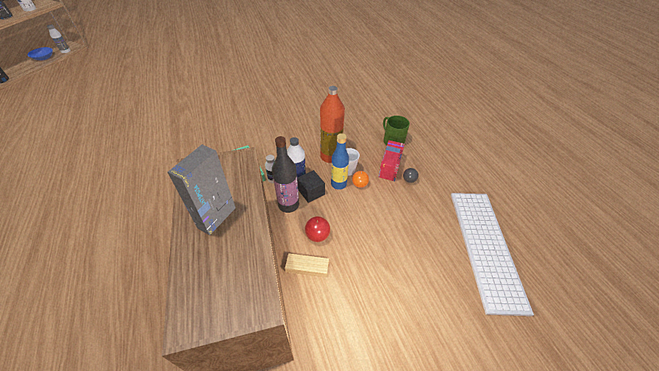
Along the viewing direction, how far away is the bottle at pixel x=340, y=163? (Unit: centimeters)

108.0

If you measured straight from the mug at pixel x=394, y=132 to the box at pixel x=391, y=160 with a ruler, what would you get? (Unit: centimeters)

15.9

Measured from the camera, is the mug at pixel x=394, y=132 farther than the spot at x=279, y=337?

yes

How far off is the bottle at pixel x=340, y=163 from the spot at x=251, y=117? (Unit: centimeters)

59.8

